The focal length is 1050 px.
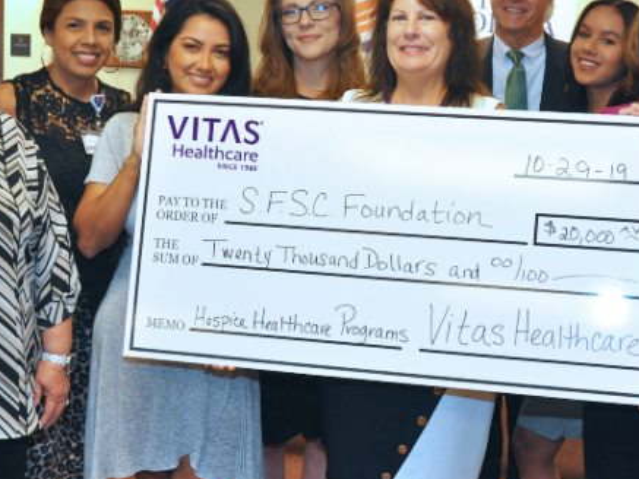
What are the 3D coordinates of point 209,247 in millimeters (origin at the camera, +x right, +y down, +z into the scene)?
(-226, 17, 2186)

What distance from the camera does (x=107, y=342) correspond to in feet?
7.58

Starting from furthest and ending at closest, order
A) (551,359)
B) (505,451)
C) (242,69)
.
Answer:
(505,451) > (242,69) > (551,359)

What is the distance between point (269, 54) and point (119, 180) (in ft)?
1.97

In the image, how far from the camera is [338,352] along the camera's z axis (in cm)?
211

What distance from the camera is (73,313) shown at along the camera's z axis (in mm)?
2306

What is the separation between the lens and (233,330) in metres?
2.17

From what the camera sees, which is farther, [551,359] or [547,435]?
[547,435]

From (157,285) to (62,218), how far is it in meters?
0.23

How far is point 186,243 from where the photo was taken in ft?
7.19

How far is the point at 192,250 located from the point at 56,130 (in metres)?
0.63

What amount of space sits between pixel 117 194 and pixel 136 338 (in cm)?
31

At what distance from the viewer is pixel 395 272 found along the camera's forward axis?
2102 mm

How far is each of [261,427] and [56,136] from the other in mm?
865

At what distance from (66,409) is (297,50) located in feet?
3.43

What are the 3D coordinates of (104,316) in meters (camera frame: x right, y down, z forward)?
(-0.47, 0.17, 2.32)

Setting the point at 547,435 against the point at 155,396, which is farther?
the point at 547,435

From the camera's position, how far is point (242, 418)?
7.73 feet

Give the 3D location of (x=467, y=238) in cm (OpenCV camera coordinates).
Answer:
(29, 0, 207)

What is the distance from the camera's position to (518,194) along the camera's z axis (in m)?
2.05

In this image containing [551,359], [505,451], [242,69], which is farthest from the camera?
[505,451]

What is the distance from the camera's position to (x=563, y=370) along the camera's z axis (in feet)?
6.59

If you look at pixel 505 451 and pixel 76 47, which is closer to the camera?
pixel 76 47
